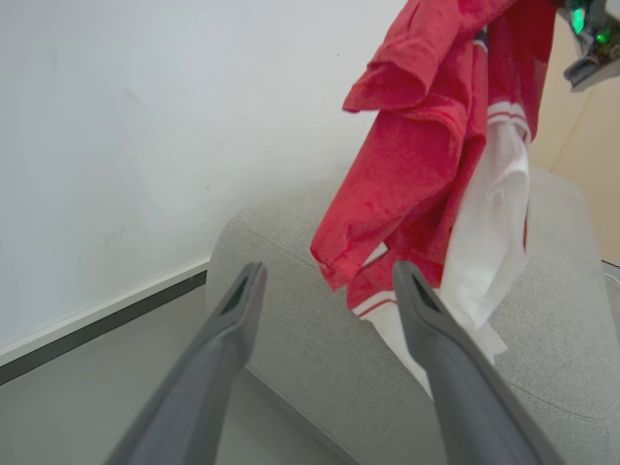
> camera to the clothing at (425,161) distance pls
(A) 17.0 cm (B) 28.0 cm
(A) 17.0 cm
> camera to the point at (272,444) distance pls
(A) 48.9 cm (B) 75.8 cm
(A) 48.9 cm
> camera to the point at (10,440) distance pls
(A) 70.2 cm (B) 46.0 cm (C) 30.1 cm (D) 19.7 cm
(B) 46.0 cm
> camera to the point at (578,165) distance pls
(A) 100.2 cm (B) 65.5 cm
(A) 100.2 cm
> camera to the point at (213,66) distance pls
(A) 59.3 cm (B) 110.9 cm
(A) 59.3 cm
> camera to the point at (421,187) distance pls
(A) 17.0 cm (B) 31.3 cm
(A) 17.0 cm
